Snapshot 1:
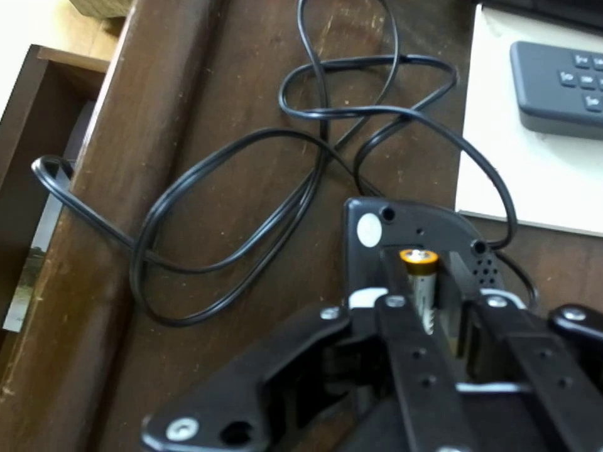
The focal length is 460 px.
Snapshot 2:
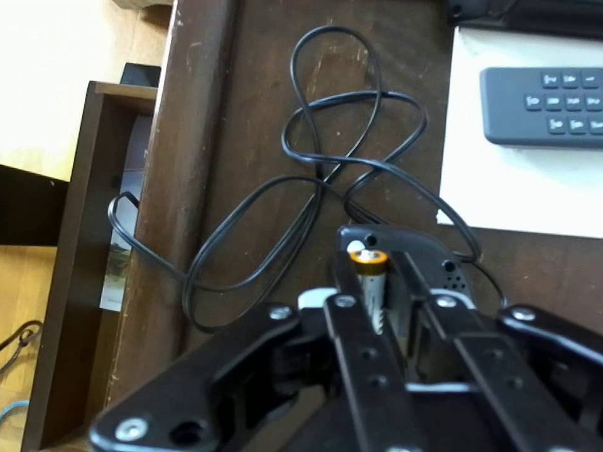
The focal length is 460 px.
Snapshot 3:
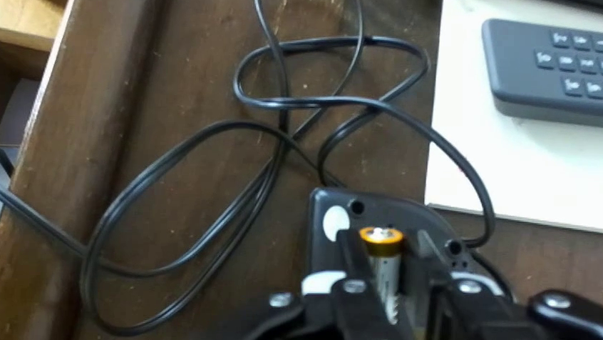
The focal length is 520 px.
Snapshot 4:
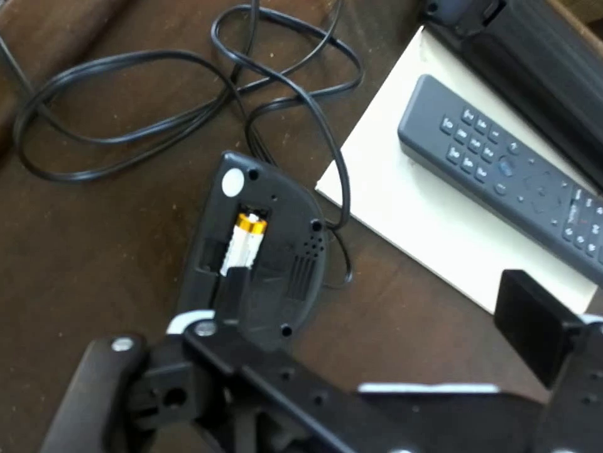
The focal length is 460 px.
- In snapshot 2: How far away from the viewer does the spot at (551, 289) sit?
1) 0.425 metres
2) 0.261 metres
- 2)
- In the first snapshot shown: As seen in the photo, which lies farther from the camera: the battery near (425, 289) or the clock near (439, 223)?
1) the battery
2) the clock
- 2)
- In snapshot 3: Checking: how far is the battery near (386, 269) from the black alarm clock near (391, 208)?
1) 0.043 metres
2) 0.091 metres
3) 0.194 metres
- 1)
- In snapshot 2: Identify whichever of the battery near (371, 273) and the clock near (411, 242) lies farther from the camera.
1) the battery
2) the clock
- 2)
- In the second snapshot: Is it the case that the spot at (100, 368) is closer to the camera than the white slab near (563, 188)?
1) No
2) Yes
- 1)
